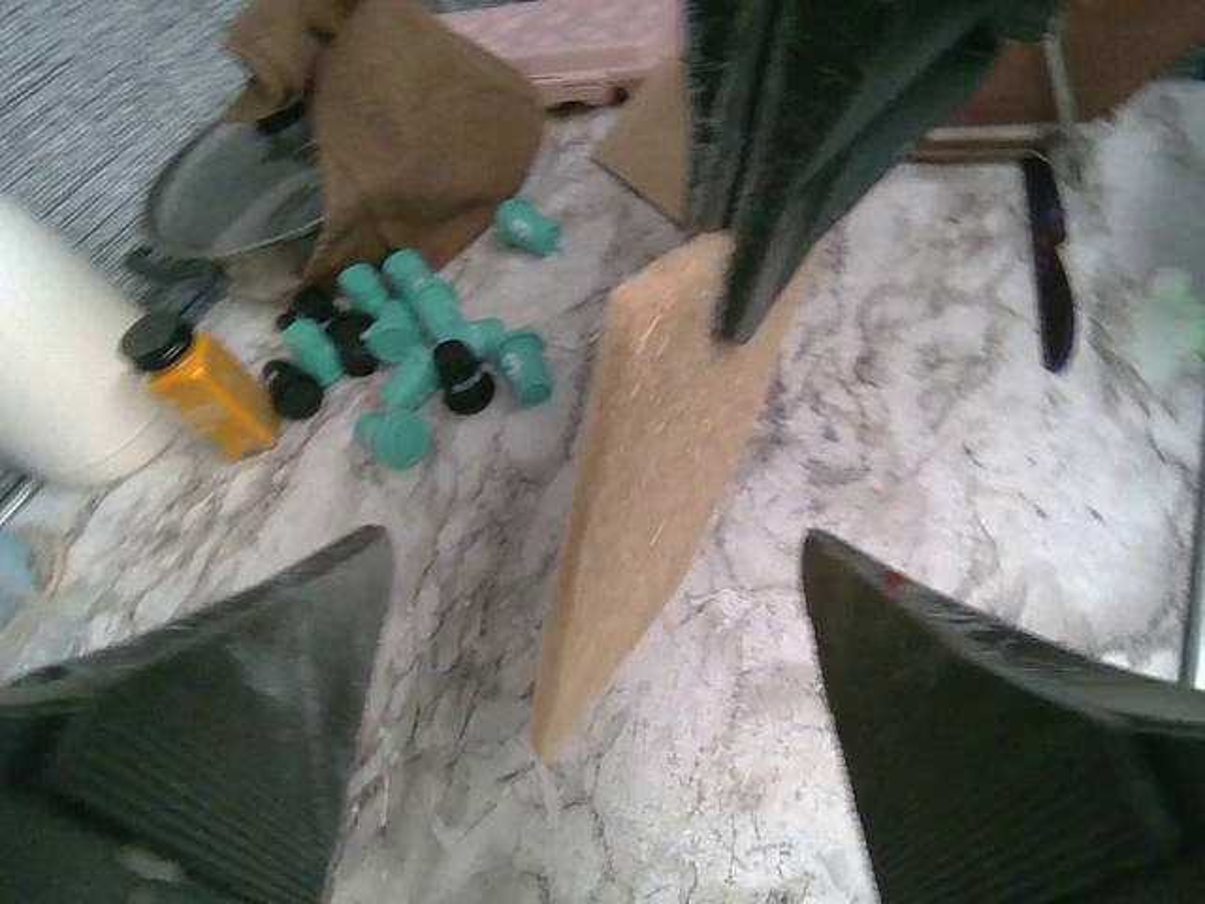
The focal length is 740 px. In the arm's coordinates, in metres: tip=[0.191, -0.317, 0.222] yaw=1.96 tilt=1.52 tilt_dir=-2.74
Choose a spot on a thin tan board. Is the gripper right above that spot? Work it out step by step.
Thin tan board: pixel (650, 452)
Going straight down, the gripper lands at: (581, 560)
Offset right in the image ≈ 0.017 m
Offset up in the image ≈ 0.022 m
Image right, in the arm's axes = (cos(yaw), sin(yaw)) = (cos(1.96), sin(1.96)) = (-0.379, 0.925)
Image up, in the arm's axes = (-sin(yaw), cos(yaw)) = (-0.925, -0.379)
Move = offset right × image right + offset up × image up = 0.017 × (-0.379, 0.925) + 0.022 × (-0.925, -0.379) = (-0.027, 0.007) m
New position = tip + move = (0.191, -0.317) + (-0.027, 0.007) = (0.164, -0.310) m
Length of the move = √((-0.027)² + 0.007²) = 0.028 m
Lined up (within 0.02 m)? 0.028 ≥ 0.02, so no
